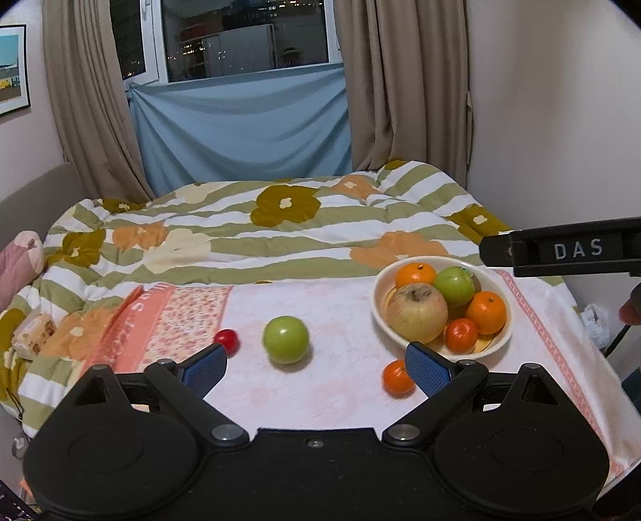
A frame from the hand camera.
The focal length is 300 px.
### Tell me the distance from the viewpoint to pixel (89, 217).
Roughly 1035 mm

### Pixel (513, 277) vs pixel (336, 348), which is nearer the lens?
Pixel (336, 348)

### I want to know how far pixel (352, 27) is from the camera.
Roughly 958 mm

